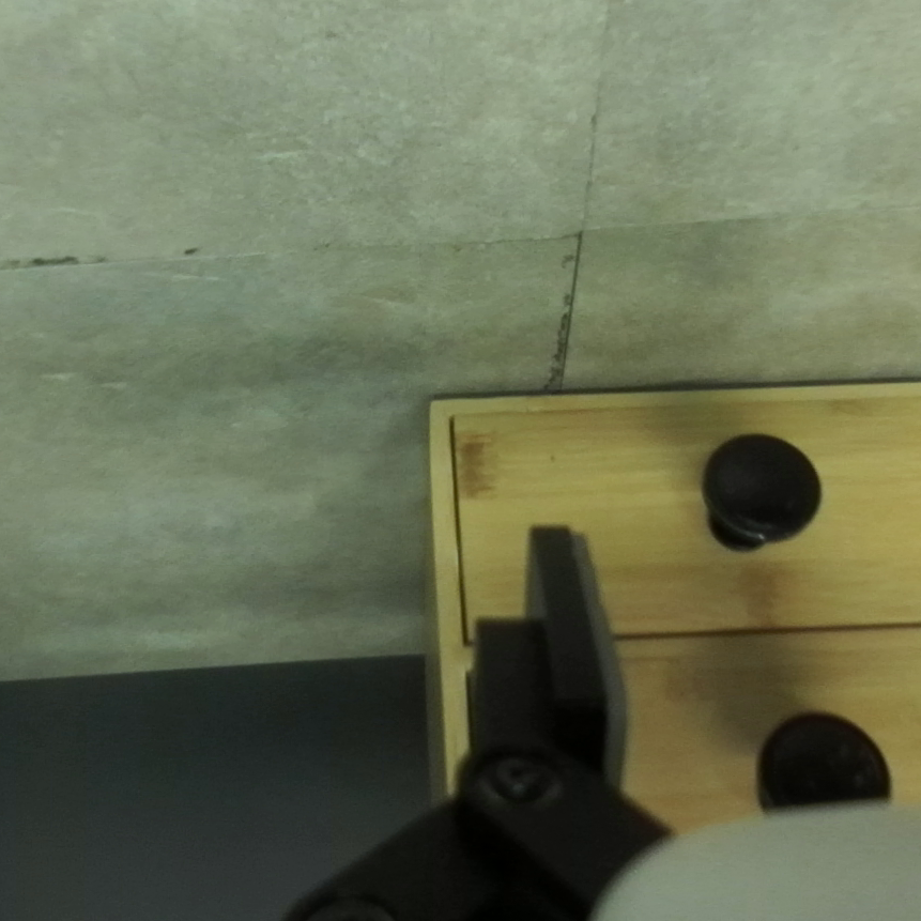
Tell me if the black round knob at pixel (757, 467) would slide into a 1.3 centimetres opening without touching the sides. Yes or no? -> no
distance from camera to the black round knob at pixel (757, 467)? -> I'd say 29.9 centimetres.
